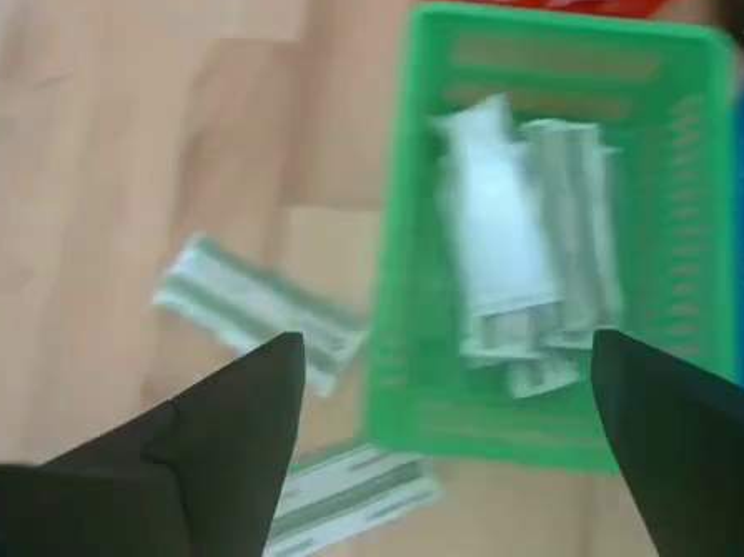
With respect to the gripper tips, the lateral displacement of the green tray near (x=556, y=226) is 0.05 m to the right.
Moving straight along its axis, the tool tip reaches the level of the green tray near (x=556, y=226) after 0.11 m.
